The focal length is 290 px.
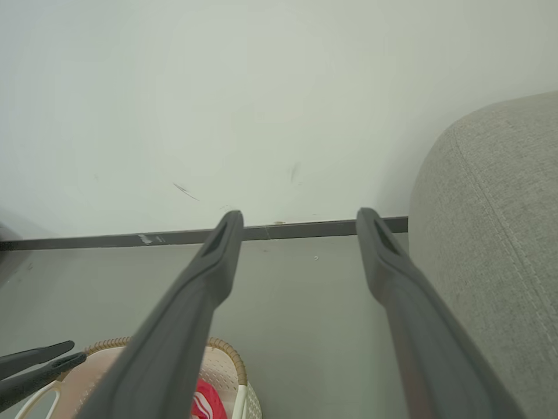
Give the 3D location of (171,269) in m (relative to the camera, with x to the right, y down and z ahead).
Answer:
(-0.267, 0.150, 0.726)

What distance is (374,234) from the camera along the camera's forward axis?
9.2 centimetres

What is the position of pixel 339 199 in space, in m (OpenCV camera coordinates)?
(0.125, -0.022, 0.582)

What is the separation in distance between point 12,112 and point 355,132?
67.6 cm

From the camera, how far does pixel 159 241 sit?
79.5cm

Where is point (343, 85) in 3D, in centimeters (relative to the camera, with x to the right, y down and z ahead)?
(9.6, -18.4, 42.2)

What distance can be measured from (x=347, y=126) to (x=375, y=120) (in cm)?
4.4

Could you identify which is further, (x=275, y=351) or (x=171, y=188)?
(x=171, y=188)

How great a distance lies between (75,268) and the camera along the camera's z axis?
2.713 ft

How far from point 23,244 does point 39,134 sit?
554mm

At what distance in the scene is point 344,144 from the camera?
49.2 centimetres

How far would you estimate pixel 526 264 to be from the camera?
172 millimetres

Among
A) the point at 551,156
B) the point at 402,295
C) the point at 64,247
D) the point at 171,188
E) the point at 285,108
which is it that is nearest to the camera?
the point at 402,295

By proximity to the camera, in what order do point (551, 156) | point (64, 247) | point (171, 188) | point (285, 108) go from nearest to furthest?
point (551, 156), point (285, 108), point (171, 188), point (64, 247)

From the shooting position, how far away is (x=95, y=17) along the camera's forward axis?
1.366 ft

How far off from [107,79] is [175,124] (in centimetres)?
12.8

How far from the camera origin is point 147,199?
0.69 meters

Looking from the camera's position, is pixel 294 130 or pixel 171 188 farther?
pixel 171 188

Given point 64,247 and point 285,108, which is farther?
point 64,247

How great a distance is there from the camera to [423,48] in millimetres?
367

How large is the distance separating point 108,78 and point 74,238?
59.3cm

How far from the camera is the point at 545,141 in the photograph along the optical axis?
0.710 feet

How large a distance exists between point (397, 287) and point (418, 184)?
1.032 ft
